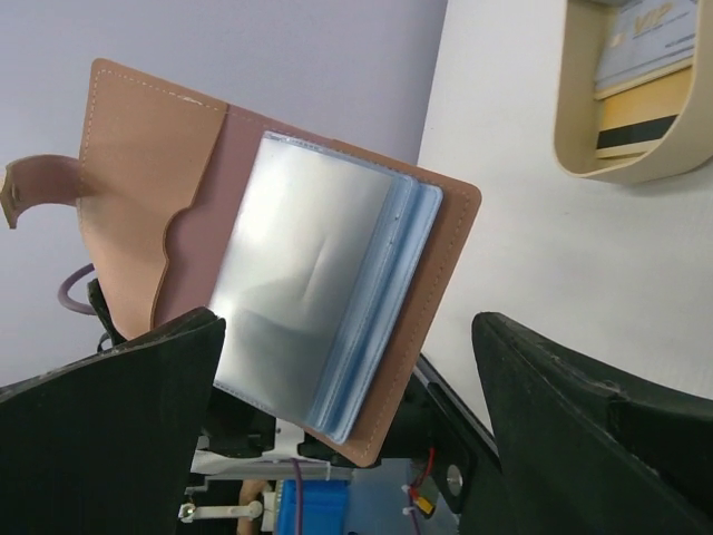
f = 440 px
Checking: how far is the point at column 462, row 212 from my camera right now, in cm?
approx. 13.3 centimetres
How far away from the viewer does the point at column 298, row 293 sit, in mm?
approx. 150 millimetres
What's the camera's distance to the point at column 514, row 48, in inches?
approx. 17.7 inches
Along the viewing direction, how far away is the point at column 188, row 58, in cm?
approx. 64.6 centimetres
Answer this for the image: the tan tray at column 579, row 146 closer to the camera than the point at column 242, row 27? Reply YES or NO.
YES
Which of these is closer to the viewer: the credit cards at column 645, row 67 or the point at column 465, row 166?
the credit cards at column 645, row 67
